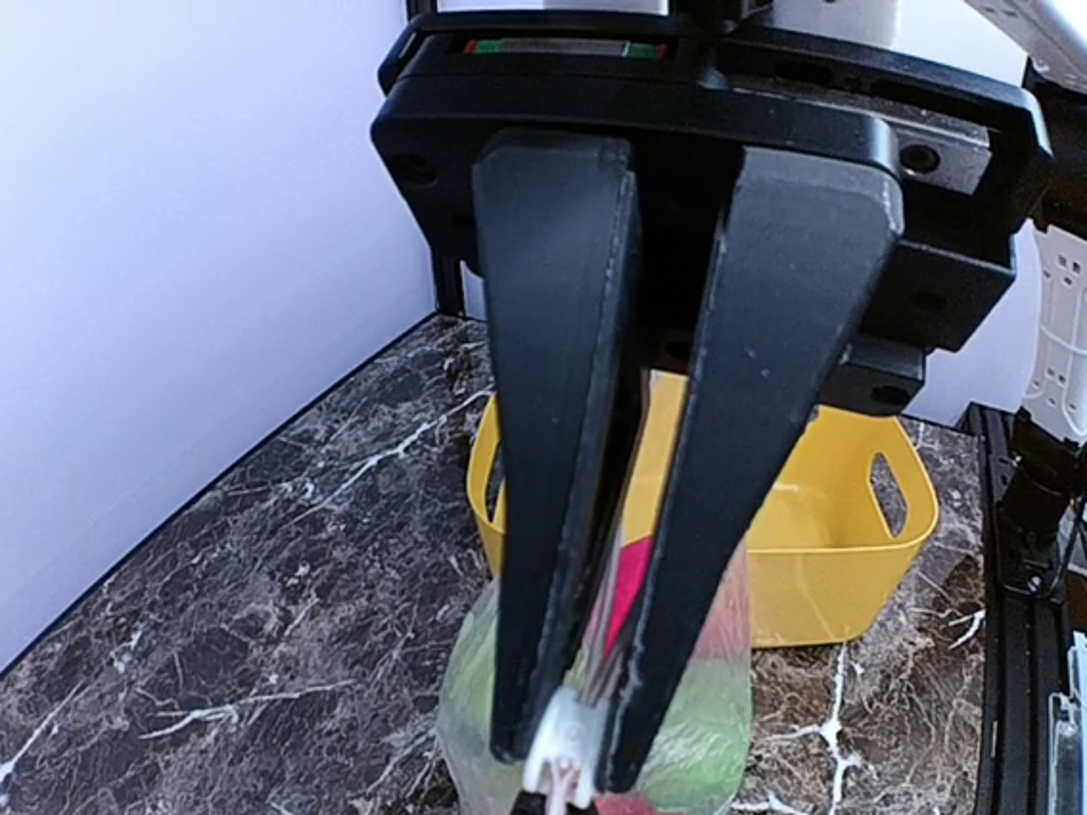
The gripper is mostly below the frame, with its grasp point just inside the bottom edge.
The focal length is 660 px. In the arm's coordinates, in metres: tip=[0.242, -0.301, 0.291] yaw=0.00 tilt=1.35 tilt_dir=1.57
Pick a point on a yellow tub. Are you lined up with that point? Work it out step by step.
Yellow tub: pixel (827, 560)
Going straight down, the gripper lands at: (555, 812)
Error right in the picture ≈ 0.156 m
Error up in the picture ≈ 0.208 m
Picture right, in the arm's axes = (cos(yaw), sin(yaw)) = (cos(0.00), sin(0.00)) = (1.000, 0.000)
Picture up, in the arm's axes = (-sin(yaw), cos(yaw)) = (0.000, 1.000)
Move = error right × picture right + error up × picture up = 0.156 × (1.000, 0.000) + 0.208 × (0.000, 1.000) = (0.156, 0.208) m
Target = tip + move = (0.242, -0.301) + (0.156, 0.208) = (0.398, -0.093) m
Distance to move = √(0.156² + 0.208²) = 0.260 m
Lined up (within 0.02 m)? 0.260 ≥ 0.02, so no
